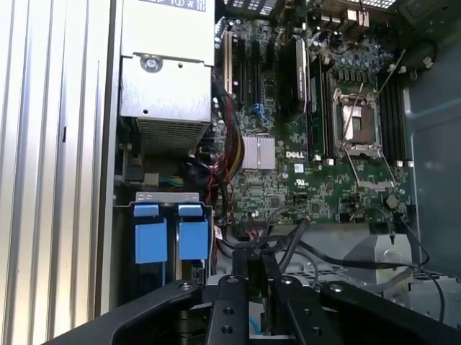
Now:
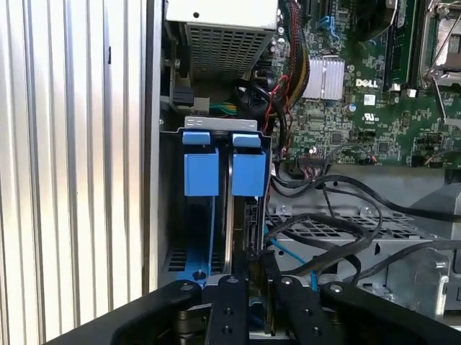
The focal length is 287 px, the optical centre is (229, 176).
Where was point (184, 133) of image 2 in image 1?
[135, 206]
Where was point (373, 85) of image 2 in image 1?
[300, 156]
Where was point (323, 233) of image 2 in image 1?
hidden
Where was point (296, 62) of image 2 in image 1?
[232, 141]
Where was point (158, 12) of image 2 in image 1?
[113, 109]
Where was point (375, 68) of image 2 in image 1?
[300, 142]
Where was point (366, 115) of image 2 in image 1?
[297, 181]
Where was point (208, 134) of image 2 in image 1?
[157, 206]
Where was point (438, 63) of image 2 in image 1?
[347, 138]
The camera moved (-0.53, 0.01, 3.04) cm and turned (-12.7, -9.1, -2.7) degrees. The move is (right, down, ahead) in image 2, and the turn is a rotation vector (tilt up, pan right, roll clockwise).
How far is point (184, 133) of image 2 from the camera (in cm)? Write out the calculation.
Match in image 1: (135, 206)
Lens distortion: small
Corrected for the turn = (135, 206) rotated by (12.7, 9.1, 2.7) degrees = (184, 139)
Parallax in y = 139 - 133 = 6 px, too small to triangulate
Depth ≈ 16.9 cm
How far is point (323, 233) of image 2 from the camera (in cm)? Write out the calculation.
Match in image 1: hidden, so can't triangulate
Depth ≈ 26.6 cm
